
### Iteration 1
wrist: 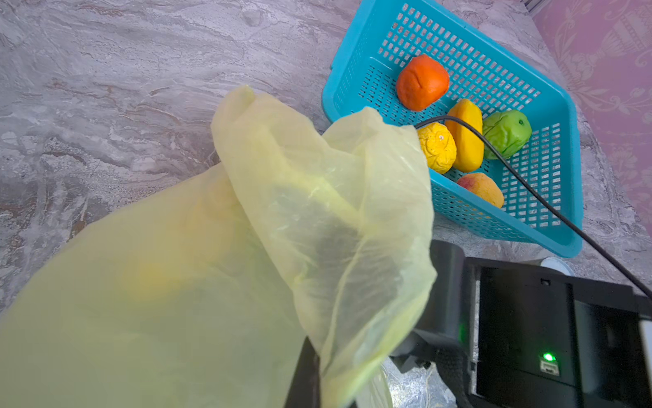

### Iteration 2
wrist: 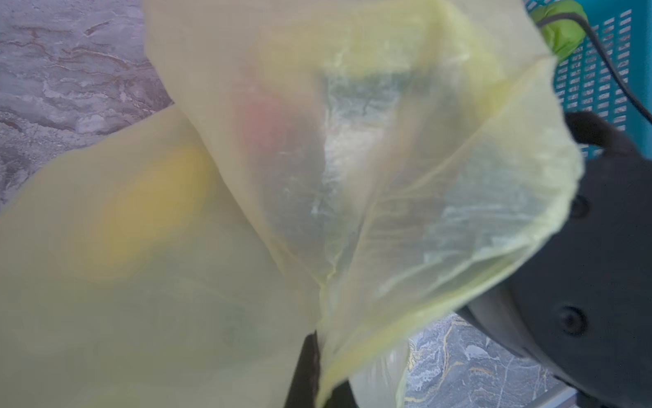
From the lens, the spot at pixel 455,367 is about 30.5 cm away.
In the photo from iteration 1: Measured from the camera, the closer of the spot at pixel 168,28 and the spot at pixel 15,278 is the spot at pixel 15,278.
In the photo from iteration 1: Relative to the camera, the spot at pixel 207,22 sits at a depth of 38.4 cm.
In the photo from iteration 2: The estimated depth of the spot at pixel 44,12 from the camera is 25.5 cm.
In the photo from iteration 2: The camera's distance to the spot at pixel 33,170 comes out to 24.0 cm.
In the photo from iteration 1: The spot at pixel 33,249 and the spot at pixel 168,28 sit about 28.9 cm from each other.
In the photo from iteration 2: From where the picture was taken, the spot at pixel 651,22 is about 28.5 cm away.
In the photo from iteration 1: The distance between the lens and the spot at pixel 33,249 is 25.8 cm.
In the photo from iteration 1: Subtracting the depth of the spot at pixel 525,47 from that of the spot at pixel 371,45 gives -18.9 cm.
